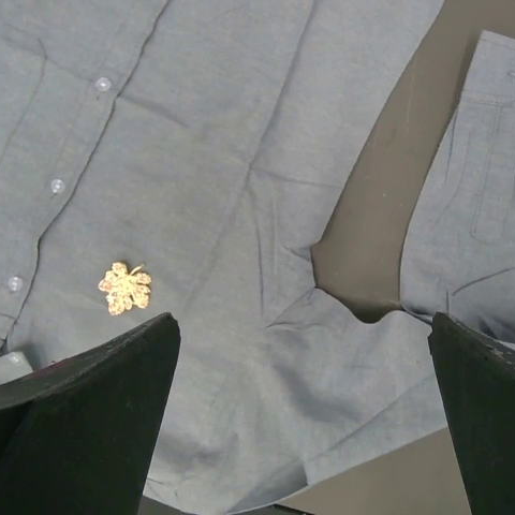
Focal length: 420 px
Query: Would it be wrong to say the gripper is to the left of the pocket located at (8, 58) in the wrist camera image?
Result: Yes.
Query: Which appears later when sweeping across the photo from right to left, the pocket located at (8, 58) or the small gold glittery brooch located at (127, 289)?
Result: The pocket.
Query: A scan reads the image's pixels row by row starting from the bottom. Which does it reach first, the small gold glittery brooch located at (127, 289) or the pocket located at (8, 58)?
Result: The small gold glittery brooch.
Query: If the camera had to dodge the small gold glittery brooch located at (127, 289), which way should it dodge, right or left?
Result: Right.
